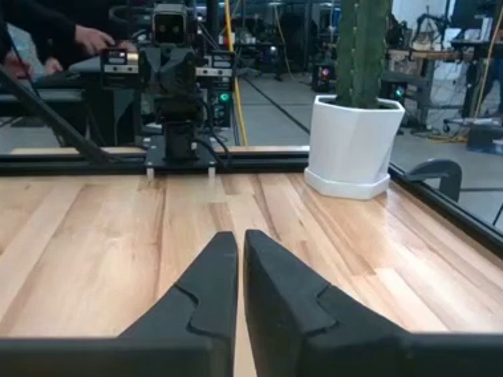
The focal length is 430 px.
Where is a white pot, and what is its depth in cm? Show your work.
Location: (352, 137)
Opposite edges: (348, 196), (359, 109)
Apparent size = √((359 - 348)² + (196 - 109)²) = 88 px
Real size ≈ 13.4 cm
Depth = focal length · real size / apparent size = 430 · 13.4 / 88 = 65.5 cm
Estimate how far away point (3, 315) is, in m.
0.39
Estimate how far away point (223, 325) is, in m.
0.06
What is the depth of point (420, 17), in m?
5.13
